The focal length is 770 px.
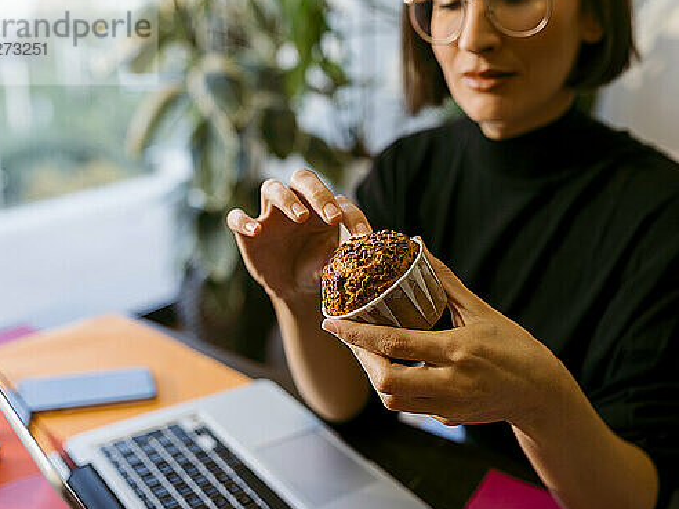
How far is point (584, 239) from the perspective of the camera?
1.04 metres

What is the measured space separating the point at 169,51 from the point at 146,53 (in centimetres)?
13

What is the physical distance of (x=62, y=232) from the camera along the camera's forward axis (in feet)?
10.2

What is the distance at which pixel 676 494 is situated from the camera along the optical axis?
211cm

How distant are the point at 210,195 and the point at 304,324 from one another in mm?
1352

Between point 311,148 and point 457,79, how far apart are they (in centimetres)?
139

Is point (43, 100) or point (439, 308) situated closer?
point (439, 308)

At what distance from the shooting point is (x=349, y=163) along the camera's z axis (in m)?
2.56

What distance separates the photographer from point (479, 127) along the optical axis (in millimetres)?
1137

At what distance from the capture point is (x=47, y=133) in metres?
2.54

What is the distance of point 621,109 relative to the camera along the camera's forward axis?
98.6 inches

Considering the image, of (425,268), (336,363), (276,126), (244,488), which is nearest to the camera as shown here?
(425,268)

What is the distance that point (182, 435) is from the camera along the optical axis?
93cm

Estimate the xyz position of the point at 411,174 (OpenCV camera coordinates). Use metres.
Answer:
(0.12, -0.13, 1.23)

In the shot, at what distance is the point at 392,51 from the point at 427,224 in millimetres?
1889

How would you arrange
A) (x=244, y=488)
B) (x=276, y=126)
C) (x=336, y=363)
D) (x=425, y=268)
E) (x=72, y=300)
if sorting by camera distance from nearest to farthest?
(x=425, y=268) < (x=244, y=488) < (x=336, y=363) < (x=276, y=126) < (x=72, y=300)

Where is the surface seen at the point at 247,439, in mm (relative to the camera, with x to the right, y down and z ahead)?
(-112, 225, 934)

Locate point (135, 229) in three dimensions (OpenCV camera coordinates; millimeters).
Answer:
(-867, -106, 3292)

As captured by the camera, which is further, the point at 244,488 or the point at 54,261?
the point at 54,261

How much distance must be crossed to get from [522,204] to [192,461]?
0.57 metres

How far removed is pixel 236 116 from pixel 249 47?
0.35 meters

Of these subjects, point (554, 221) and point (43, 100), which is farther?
point (43, 100)

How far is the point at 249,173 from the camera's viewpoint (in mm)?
2297
